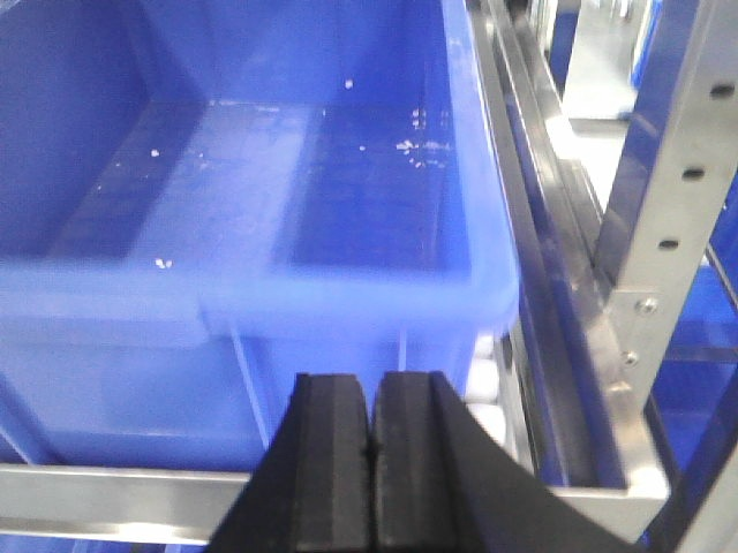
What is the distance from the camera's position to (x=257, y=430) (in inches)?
11.63

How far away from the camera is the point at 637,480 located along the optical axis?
1.000ft

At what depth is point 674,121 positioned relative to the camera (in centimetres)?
31.7

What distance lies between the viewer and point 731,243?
2.619 feet

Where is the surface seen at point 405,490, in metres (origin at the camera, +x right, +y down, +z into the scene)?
(0.005, 0.033, 0.081)

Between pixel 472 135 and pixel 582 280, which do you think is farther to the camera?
pixel 582 280

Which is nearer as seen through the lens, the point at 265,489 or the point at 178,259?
the point at 265,489

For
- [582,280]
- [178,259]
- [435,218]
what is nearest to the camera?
[582,280]

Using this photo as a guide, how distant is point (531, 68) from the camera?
0.715 metres

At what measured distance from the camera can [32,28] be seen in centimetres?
44.9

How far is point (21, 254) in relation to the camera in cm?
43.9

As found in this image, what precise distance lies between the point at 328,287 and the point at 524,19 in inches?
31.48

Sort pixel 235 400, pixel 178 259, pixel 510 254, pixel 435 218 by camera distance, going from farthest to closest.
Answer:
pixel 435 218 → pixel 178 259 → pixel 235 400 → pixel 510 254

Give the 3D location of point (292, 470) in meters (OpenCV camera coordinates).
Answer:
(-0.011, 0.031, 0.083)

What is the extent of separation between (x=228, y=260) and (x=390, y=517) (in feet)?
1.326

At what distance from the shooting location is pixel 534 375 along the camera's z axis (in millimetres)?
448

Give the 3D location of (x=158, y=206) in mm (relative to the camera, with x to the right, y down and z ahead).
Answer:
(-187, -45, 515)

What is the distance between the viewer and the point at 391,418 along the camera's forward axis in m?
0.095

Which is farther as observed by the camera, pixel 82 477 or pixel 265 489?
pixel 82 477

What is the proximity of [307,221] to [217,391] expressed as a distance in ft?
0.810

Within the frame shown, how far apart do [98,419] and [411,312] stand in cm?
19.5

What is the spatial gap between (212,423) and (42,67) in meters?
0.343

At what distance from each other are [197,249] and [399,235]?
0.169m
